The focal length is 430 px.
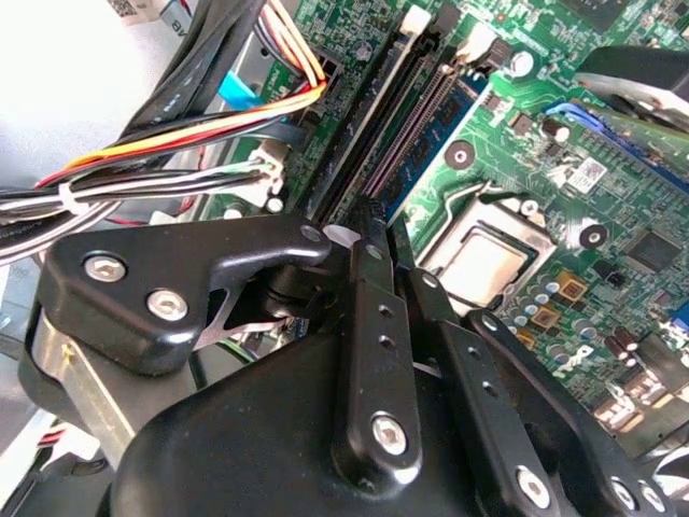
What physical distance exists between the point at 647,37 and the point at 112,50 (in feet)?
0.65

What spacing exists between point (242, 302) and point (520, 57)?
13.1 cm

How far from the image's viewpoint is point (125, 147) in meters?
0.12

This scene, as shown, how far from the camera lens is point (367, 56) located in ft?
0.47

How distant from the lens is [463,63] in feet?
0.47

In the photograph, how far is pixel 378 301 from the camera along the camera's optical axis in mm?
101

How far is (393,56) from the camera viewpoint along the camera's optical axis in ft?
0.44

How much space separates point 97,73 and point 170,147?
0.08 metres

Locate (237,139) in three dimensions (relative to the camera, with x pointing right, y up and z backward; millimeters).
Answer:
(-42, 46, -170)

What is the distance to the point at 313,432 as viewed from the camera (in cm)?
6.9

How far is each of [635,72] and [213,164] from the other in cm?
14.7

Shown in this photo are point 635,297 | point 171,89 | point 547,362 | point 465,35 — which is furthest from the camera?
point 547,362

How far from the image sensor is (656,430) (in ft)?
0.72

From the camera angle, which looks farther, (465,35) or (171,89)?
(465,35)

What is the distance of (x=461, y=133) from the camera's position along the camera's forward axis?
168mm

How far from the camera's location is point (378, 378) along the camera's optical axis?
78 mm

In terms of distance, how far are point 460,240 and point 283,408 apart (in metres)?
0.14

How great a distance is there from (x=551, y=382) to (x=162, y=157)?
0.12 metres

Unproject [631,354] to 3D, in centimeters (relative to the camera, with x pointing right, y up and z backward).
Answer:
(14.8, -5.1, -21.6)

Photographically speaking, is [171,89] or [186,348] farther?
[171,89]

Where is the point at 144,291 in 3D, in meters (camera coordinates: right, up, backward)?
(-0.035, -0.006, -0.074)

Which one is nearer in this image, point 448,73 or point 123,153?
point 123,153

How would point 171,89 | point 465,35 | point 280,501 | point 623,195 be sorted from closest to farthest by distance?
1. point 280,501
2. point 171,89
3. point 465,35
4. point 623,195
